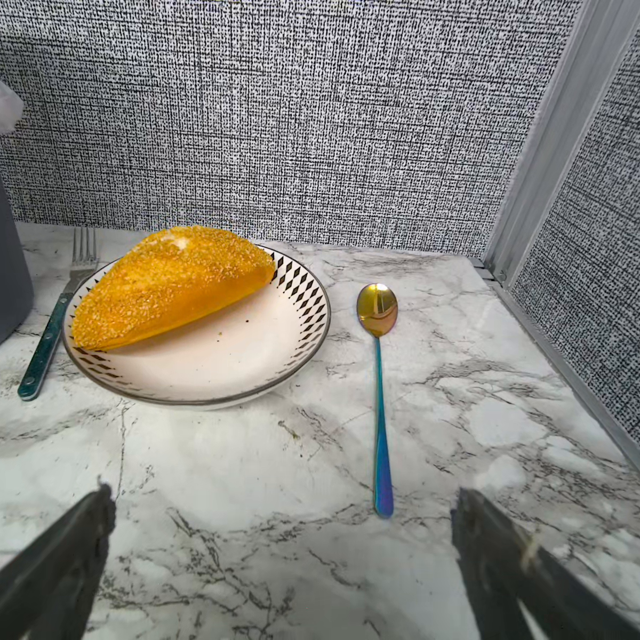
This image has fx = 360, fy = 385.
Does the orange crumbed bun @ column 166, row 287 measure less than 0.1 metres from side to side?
yes
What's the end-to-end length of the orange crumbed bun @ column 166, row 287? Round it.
~0.14 metres
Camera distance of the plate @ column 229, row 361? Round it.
~0.29 metres
